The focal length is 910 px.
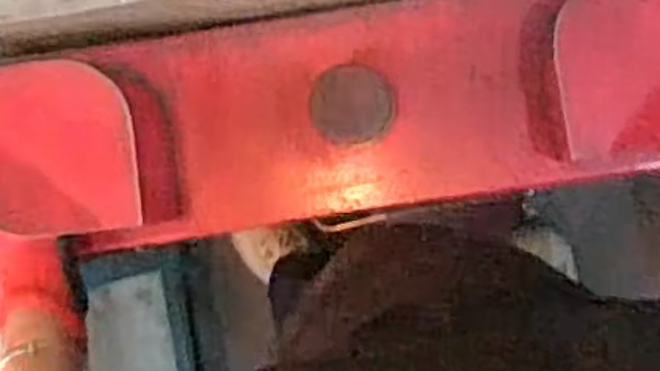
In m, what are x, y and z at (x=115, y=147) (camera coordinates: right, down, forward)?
(-0.144, -0.026, 0.617)

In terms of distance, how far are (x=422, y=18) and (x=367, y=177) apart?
12.6 centimetres

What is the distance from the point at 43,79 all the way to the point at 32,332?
0.546 ft

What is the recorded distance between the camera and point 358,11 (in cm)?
67.4

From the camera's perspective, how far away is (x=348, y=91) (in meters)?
0.678

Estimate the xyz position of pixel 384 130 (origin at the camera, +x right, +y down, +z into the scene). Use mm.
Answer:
(41, -41, 679)

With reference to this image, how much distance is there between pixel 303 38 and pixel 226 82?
67 millimetres

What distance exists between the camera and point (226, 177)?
0.689 metres

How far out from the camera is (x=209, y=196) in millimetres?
690

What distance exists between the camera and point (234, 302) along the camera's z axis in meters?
1.421

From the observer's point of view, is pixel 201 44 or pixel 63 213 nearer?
pixel 63 213

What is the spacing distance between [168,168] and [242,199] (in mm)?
60

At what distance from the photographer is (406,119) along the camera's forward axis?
2.218 ft

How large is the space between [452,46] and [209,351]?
2.995 feet

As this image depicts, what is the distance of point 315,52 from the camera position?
679mm

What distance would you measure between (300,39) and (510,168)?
0.183 m

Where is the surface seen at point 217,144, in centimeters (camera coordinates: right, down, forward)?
(-8.5, -3.1, 68.9)

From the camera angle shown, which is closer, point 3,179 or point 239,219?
point 3,179

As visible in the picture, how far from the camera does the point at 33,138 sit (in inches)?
24.38

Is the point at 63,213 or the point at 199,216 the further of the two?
the point at 199,216

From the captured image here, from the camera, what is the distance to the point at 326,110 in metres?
0.681
